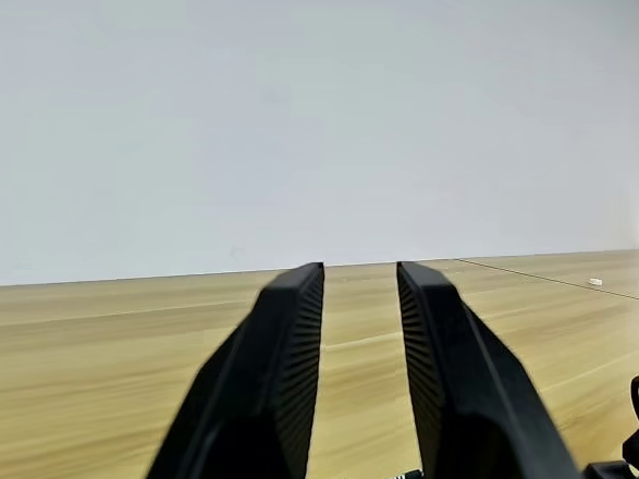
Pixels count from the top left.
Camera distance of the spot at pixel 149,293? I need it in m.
0.532 meters

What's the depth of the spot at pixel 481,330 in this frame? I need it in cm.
6.2 centimeters

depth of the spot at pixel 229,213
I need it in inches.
24.7 inches

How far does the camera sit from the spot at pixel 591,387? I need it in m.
0.295 meters

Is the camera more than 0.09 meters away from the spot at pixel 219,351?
No

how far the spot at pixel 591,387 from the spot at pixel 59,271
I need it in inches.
28.4 inches

